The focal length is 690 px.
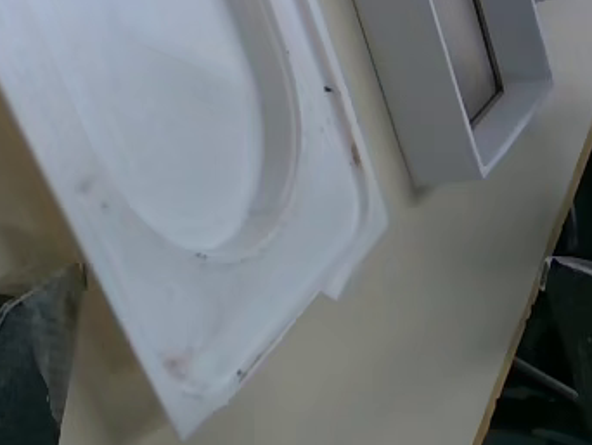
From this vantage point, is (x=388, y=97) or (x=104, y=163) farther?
(x=388, y=97)

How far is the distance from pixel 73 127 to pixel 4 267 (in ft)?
0.071

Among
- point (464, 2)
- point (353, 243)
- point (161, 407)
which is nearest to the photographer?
point (161, 407)

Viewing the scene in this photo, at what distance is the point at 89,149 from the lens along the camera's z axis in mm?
94

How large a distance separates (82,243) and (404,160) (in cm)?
13.6

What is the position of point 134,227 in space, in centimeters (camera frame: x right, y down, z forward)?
(-2.4, 0.1, 9.9)

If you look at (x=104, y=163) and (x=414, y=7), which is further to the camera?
(x=414, y=7)

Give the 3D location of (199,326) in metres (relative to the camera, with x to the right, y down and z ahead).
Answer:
(-0.016, 0.017, 0.110)

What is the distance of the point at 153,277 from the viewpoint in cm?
10.3

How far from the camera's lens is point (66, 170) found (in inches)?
3.52

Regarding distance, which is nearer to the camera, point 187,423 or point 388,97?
point 187,423

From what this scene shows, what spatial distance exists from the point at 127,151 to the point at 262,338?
0.140 ft

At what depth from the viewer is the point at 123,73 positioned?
4.25 inches

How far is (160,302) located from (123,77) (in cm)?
3.6

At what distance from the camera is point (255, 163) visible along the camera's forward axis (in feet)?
0.451

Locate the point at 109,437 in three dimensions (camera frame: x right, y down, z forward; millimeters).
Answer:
(-29, 34, 104)

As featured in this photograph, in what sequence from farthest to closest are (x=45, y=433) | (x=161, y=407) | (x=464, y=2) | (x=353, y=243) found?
(x=464, y=2)
(x=353, y=243)
(x=161, y=407)
(x=45, y=433)

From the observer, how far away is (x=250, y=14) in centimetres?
13.6

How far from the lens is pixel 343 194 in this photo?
0.155 metres

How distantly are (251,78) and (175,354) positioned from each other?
5.7 centimetres

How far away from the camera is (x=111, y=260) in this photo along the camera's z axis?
9.4cm

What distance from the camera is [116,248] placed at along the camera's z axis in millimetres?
95

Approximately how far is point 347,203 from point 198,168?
0.046 metres
